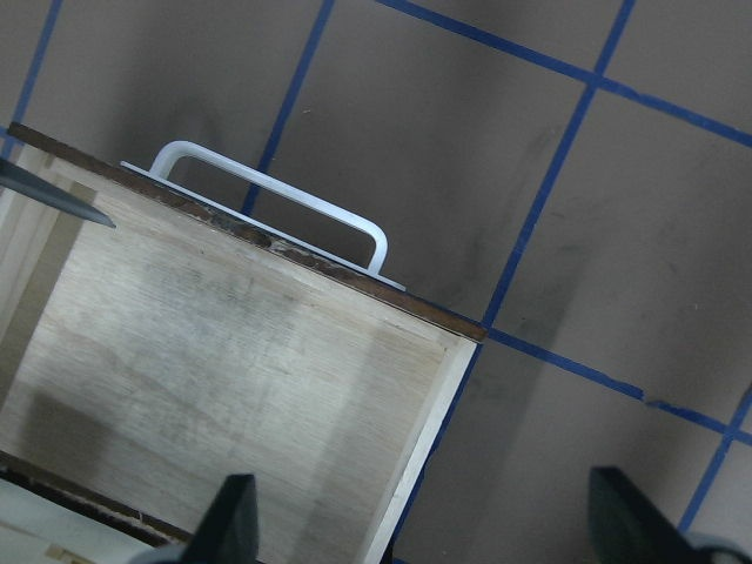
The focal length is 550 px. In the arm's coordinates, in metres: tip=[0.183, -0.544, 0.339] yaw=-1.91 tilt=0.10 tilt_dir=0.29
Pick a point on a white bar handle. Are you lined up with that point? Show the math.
White bar handle: at (176, 149)
Going straight down, the gripper lands at: (418, 358)
Error right in the picture ~ -0.155 m
Error up in the picture ~ 0.146 m
Picture right, in the arm's axes = (cos(yaw), sin(yaw)) = (cos(-1.91), sin(-1.91)) = (-0.333, -0.943)
Picture up, in the arm's axes = (-sin(yaw), cos(yaw)) = (0.943, -0.333)
Move = error right * picture right + error up * picture up = -0.155 * (-0.333, -0.943) + 0.146 * (0.943, -0.333) = (0.189, 0.098) m
Goal = tip + move = (0.183, -0.544) + (0.189, 0.098) = (0.372, -0.446) m
Distance to move = sqrt(0.189**2 + 0.098**2) = 0.213 m
Lined up (within 0.02 m)? 0.213 >= 0.02, so no
